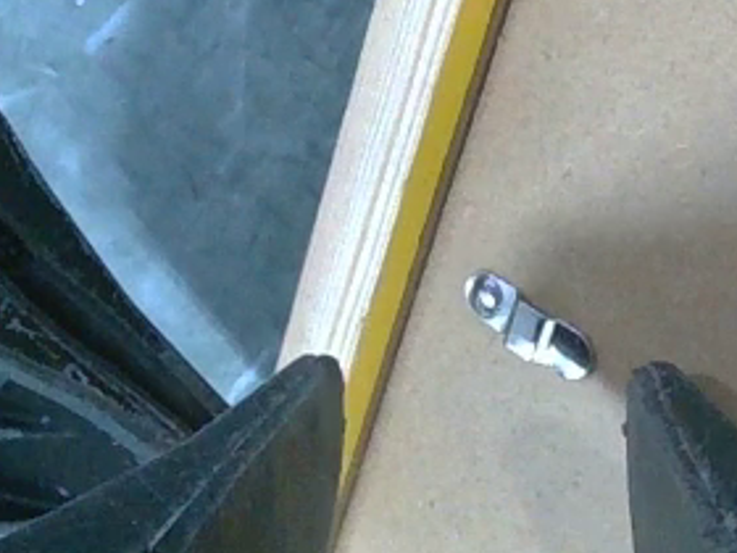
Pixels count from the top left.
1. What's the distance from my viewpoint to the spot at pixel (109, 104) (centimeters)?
24.9 centimeters
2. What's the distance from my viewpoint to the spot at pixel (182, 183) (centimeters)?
23.6 centimeters
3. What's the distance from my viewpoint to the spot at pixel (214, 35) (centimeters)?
22.1 centimeters
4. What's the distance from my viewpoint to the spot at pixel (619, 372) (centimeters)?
15.8 centimeters
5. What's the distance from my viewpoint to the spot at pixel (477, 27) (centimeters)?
16.0 centimeters
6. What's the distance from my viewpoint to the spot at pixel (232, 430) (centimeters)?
11.6 centimeters
